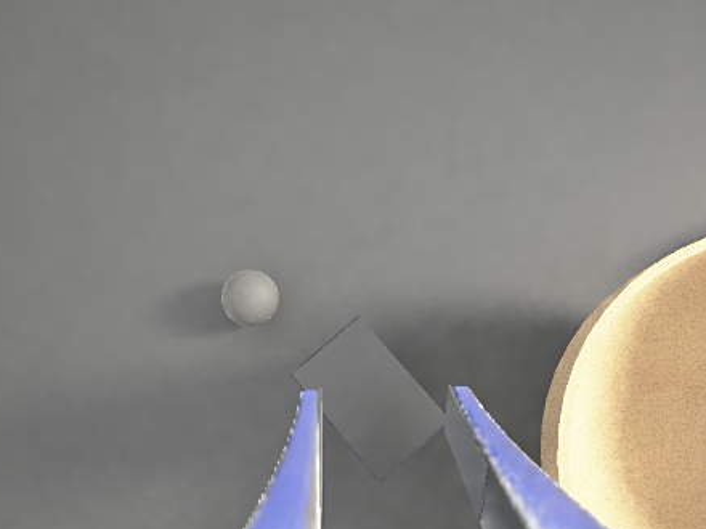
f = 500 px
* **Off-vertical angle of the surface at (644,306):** 33°
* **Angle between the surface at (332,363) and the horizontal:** 0°
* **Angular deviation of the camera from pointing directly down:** 16°
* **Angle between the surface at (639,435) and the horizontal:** 0°
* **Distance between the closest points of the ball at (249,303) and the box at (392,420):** 6 centimeters
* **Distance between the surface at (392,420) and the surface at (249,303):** 16 centimeters
